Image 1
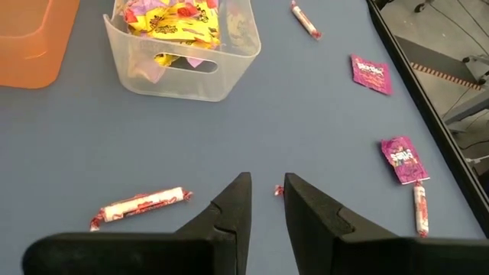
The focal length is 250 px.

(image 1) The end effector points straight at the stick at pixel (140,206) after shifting 9.9 cm to the left and 6.9 cm down.
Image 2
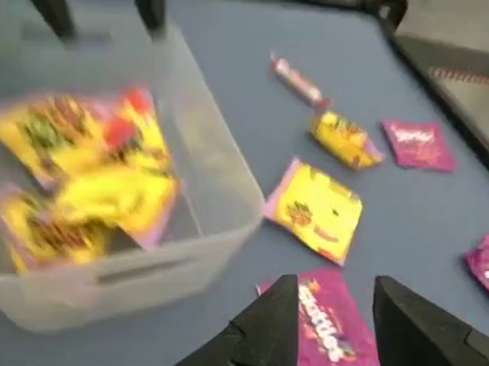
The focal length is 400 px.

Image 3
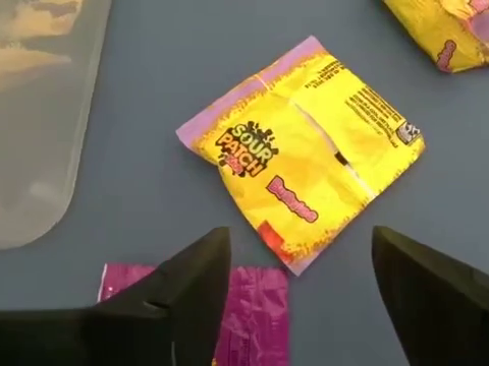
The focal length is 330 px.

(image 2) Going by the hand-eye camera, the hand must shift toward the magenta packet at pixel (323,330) down.
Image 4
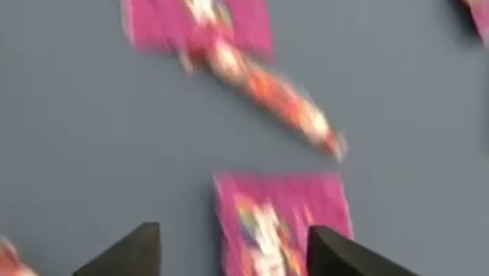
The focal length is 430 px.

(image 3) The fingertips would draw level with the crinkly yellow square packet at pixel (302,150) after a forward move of 3.6 cm.
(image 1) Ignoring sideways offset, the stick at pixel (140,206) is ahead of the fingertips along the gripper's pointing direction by 7.6 cm.
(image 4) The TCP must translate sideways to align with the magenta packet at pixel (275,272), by 2.3 cm to the right.
